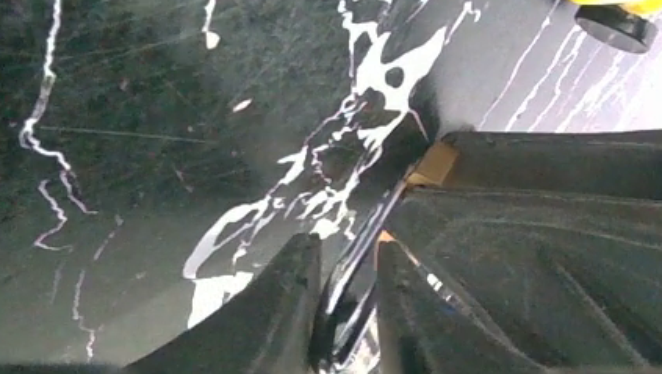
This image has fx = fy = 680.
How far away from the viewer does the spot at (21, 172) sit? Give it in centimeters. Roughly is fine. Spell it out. Nine centimetres
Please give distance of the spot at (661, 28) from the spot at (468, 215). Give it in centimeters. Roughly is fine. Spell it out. Nineteen centimetres
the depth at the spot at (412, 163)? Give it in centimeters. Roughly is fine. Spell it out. Nineteen centimetres
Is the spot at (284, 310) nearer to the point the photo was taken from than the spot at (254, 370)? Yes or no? No
